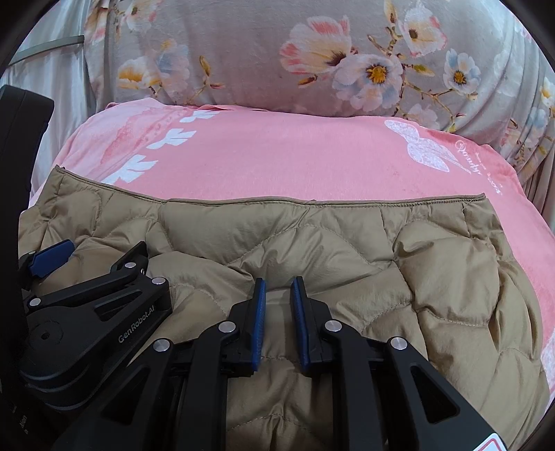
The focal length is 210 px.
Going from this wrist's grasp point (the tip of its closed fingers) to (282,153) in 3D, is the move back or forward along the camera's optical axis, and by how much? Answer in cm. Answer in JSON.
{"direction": "forward", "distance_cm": 20.8}

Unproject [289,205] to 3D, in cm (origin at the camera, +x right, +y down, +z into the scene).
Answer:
(0.7, -1.7, 13.2)

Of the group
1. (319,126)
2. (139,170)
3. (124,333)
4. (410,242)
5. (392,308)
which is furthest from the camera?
(319,126)

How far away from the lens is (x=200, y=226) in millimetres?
125

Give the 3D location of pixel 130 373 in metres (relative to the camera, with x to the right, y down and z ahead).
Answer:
(-0.046, 0.044, 0.044)

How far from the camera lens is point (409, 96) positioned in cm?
46.3

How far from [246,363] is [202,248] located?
7.9 centimetres

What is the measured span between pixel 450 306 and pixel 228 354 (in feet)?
0.335

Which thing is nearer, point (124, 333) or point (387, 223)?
point (124, 333)

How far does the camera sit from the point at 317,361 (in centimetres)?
6.1

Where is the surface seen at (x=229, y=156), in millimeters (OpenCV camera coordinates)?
(-80, -124, 331)

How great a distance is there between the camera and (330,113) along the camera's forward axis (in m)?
0.549

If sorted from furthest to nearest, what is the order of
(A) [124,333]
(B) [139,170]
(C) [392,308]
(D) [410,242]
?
(B) [139,170]
(D) [410,242]
(C) [392,308]
(A) [124,333]

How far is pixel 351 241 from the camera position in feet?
0.402

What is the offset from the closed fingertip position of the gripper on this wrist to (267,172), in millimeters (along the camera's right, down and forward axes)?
(-16, -121, 163)

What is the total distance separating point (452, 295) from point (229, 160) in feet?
1.079

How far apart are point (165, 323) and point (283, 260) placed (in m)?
0.072

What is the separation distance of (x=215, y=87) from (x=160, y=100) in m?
0.211

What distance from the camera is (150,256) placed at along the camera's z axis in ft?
0.425

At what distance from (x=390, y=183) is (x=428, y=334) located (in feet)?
0.829

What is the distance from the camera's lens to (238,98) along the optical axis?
537mm

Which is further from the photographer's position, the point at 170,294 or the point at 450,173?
the point at 450,173

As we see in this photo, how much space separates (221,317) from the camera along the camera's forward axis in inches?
3.84

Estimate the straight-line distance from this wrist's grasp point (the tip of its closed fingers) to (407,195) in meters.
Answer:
0.235

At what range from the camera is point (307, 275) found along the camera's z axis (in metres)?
0.115

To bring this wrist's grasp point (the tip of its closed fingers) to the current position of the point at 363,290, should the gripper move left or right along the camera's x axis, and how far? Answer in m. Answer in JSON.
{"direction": "right", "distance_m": 0.041}

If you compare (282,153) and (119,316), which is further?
(282,153)
